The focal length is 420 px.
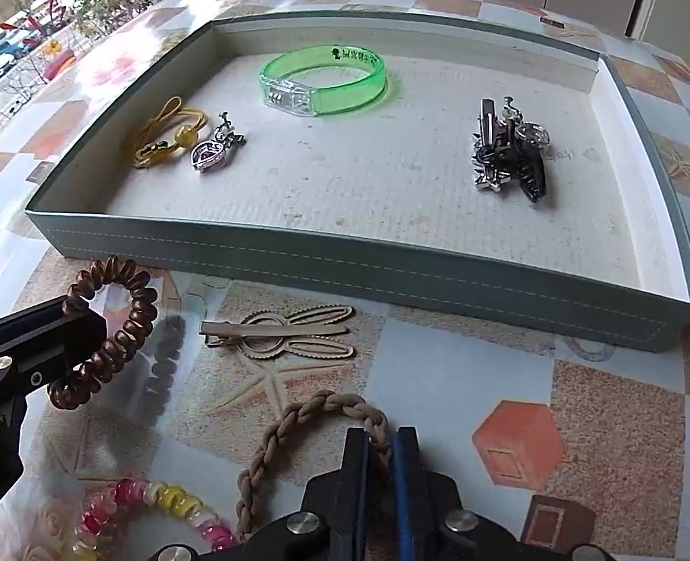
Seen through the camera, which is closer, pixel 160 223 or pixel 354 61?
pixel 160 223

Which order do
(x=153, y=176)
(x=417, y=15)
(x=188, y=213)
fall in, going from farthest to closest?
(x=417, y=15) → (x=153, y=176) → (x=188, y=213)

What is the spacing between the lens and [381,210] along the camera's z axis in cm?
17.7

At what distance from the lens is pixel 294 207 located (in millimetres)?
182

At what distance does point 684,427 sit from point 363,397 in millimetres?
129

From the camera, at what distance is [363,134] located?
8.20 inches

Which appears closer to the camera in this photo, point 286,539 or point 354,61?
point 286,539

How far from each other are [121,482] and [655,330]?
0.199 metres

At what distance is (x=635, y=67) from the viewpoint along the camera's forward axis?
28.0 centimetres

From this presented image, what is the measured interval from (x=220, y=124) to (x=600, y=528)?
270 mm

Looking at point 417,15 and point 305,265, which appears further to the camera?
point 417,15

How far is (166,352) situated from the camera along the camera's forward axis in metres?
0.150

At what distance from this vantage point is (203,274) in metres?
0.169

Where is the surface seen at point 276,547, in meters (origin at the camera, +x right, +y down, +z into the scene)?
(-0.014, 0.048, 0.065)

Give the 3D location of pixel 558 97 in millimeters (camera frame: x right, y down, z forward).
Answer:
(139, -129, 235)

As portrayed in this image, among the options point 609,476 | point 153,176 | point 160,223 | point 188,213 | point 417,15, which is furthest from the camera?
point 417,15

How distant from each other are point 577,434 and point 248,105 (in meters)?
0.244

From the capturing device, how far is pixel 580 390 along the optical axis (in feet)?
0.422

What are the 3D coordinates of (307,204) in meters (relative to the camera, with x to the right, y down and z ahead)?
(-0.017, -0.034, 0.182)

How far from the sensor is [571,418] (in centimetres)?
12.4

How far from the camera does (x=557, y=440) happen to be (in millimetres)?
120

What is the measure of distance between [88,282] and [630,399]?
210 mm

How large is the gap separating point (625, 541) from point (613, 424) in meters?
0.043
